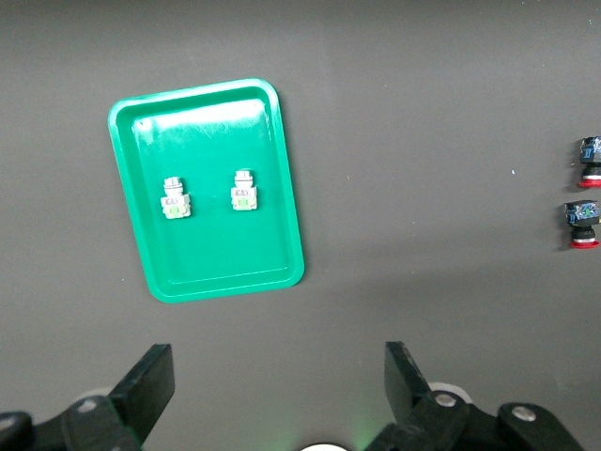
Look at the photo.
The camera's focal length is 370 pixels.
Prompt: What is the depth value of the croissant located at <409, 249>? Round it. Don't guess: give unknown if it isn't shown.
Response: unknown

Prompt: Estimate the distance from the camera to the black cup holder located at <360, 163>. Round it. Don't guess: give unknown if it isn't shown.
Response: unknown

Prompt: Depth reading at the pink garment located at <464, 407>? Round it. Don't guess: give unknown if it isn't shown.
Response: unknown

